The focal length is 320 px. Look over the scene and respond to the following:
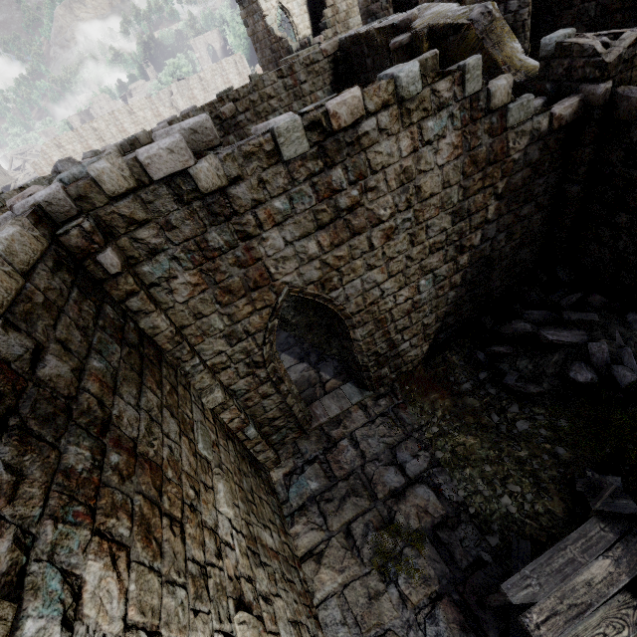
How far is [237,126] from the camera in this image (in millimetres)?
12289

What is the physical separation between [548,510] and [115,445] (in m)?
6.96

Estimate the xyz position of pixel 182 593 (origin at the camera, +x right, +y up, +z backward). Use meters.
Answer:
(-1.24, -2.52, -2.92)

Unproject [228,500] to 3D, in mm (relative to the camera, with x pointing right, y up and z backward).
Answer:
(-1302, -2627, -4605)

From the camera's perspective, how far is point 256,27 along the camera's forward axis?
20078mm

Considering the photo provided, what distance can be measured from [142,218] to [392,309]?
506cm

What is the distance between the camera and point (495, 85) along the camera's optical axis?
518cm

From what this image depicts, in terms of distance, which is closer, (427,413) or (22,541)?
(22,541)

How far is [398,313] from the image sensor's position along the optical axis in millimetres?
7297

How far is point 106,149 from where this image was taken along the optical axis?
1028 centimetres

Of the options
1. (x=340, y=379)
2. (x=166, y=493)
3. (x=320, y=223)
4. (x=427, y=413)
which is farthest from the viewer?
(x=340, y=379)

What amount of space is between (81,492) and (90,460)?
285 mm

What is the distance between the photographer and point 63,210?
395 centimetres

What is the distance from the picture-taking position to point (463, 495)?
6301 millimetres

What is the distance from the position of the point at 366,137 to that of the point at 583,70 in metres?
4.39

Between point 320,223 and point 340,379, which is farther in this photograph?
point 340,379

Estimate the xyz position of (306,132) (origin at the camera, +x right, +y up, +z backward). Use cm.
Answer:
(-18, 265, -454)

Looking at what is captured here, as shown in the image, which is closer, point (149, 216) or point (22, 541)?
point (22, 541)

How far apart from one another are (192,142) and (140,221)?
1323mm

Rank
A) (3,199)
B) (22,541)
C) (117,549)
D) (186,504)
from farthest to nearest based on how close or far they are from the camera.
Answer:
(3,199) > (186,504) > (117,549) > (22,541)

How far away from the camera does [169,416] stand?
430 cm

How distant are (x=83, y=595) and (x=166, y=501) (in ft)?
4.24

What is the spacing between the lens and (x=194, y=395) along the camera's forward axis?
553 cm
